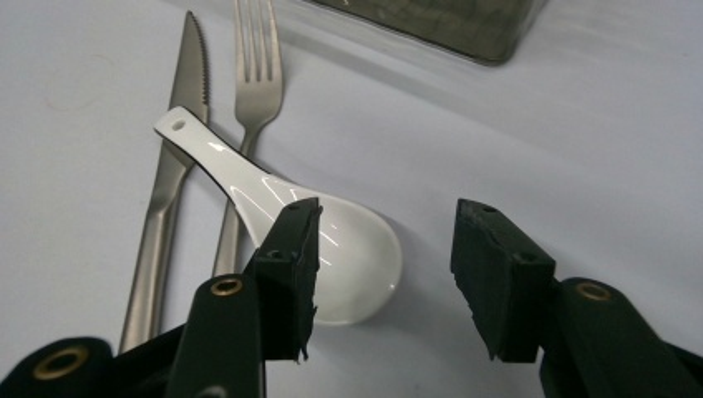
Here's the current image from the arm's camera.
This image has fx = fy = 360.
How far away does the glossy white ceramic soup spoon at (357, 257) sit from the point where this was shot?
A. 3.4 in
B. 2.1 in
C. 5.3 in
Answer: C.
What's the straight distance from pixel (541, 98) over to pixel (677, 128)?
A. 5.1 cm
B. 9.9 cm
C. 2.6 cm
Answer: A.
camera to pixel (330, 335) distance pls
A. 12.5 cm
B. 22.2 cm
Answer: A.
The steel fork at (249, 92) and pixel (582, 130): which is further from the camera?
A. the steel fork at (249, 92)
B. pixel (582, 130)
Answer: A.
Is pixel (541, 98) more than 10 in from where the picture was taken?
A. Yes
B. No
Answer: B.
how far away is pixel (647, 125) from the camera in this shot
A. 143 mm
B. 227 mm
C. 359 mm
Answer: A.
